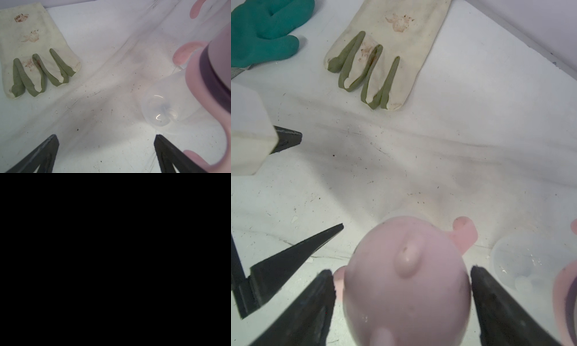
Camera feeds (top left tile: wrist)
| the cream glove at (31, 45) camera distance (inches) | 8.5 |
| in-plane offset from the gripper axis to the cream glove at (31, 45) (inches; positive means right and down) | [-6.6, -2.6] |
